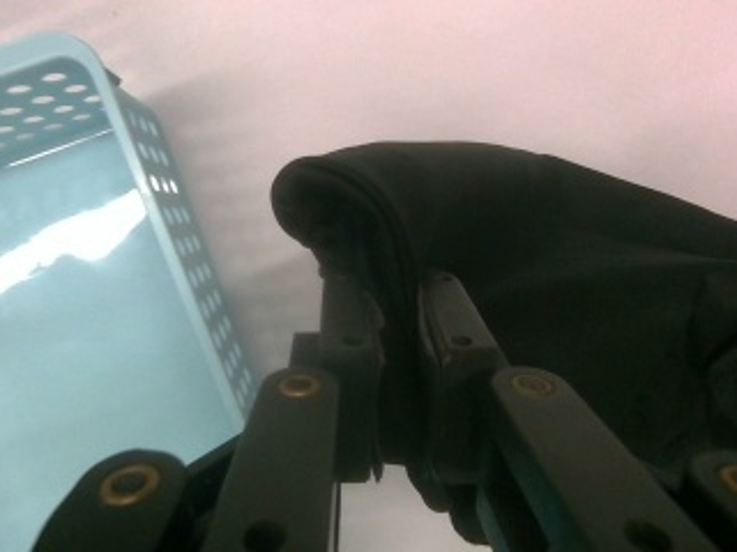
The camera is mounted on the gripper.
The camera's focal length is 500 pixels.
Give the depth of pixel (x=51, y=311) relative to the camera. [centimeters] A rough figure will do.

About 27 centimeters.

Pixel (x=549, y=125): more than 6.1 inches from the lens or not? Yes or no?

yes

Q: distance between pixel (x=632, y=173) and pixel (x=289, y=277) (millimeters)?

Straight line: 202 millimeters.

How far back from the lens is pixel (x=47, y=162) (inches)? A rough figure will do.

10 inches or so.

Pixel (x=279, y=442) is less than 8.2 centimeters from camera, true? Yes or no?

yes

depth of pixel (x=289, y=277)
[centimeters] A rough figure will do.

28 centimeters, roughly.

